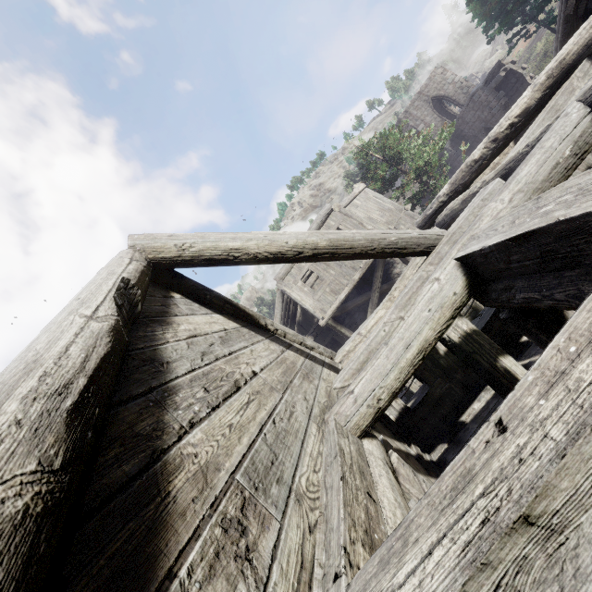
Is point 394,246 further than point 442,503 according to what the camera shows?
Yes

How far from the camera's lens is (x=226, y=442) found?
1852 mm

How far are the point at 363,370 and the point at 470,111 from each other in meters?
28.7

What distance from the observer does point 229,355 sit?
3158mm

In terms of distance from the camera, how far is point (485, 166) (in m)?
6.23

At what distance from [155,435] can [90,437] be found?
515 mm

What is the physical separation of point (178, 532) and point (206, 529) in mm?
136

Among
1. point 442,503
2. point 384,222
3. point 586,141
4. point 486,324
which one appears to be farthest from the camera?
point 384,222

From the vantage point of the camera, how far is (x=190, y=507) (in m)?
1.30

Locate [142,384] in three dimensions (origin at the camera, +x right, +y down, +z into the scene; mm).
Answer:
(-951, 549, 1839)

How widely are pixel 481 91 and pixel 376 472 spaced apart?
27926 mm

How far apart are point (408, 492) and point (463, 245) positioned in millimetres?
2644

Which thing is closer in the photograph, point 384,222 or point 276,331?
point 276,331

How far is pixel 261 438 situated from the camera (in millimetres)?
2137

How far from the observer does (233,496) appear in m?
1.51

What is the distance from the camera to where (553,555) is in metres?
0.78

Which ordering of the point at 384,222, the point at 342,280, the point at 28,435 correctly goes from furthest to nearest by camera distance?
1. the point at 384,222
2. the point at 342,280
3. the point at 28,435

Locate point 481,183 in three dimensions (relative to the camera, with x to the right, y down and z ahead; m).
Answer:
(3.21, -1.95, 5.12)

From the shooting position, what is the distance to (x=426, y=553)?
0.96 metres

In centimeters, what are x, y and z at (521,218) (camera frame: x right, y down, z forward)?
(172, -59, 226)

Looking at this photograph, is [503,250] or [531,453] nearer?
[531,453]

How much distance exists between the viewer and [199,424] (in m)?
1.84

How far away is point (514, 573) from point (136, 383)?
1873 millimetres
